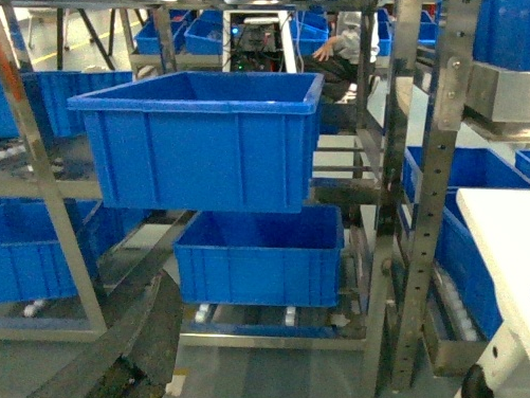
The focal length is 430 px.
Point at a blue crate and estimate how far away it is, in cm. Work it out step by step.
Position in the image: (238, 258)
Opposite edges: (177, 256), (339, 256)
Span in the image = 339 - 177 = 162 px
True span ≈ 38.9 cm
Depth = focal length * true span / span in the image = 430 * 38.9 / 162 = 103.3 cm
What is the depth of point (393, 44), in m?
0.69
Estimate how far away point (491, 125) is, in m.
0.68
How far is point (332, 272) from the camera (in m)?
1.04
